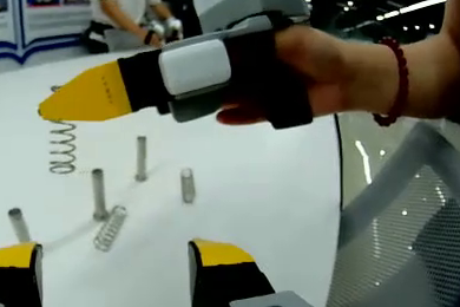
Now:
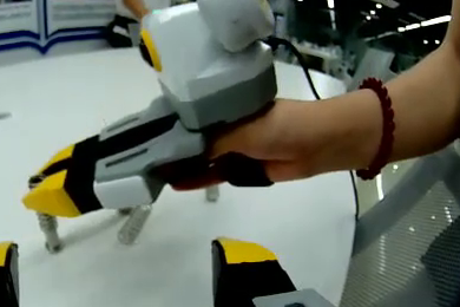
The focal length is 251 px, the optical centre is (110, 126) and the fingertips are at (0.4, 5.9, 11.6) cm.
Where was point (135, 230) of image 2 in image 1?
[111, 235]
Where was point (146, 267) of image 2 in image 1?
[125, 270]
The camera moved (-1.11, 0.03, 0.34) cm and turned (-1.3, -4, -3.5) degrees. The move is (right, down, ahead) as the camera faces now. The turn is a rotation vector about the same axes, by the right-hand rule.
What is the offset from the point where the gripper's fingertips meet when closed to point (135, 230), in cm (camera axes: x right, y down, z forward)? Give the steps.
In image 1: (111, 235)
Lens distortion: too large to triangulate
Depth ≈ 21.9 cm
Right of the camera ≈ 2.4 cm
Down from the camera ≈ 9.7 cm
Offset = (right, down, depth) - fingertips = (2.4, 9.7, 21.9) - (0.4, 5.9, 11.6) = (2.0, 3.8, 10.3) cm
Between the fingers? no
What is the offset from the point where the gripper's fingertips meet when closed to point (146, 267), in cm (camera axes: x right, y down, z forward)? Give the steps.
In image 1: (125, 270)
Lens distortion: too large to triangulate
Depth ≈ 18.7 cm
Right of the camera ≈ 3.1 cm
Down from the camera ≈ 11.9 cm
Offset = (right, down, depth) - fingertips = (3.1, 11.9, 18.7) - (0.4, 5.9, 11.6) = (2.7, 6.0, 7.1) cm
Between the fingers? no
